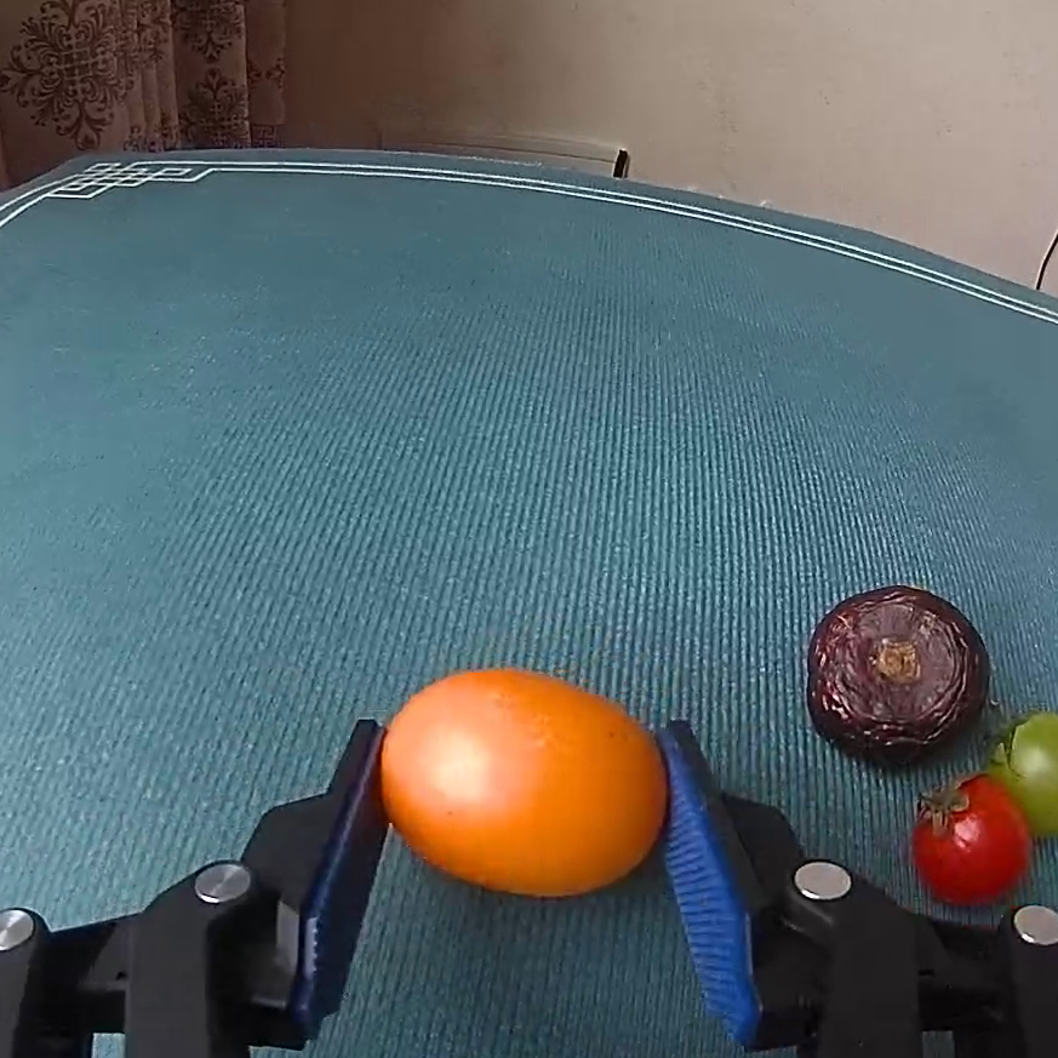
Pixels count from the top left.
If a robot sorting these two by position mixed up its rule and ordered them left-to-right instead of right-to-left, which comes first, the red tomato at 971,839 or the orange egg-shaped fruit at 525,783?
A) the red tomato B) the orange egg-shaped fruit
B)
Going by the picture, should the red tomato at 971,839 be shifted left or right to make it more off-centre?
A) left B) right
B)
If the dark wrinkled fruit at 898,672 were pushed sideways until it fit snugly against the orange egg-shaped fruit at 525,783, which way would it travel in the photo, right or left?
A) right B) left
B)
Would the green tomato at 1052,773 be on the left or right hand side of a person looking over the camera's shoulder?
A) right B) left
A)
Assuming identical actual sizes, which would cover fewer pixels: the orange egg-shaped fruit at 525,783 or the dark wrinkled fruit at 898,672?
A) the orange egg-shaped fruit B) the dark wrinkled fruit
B)
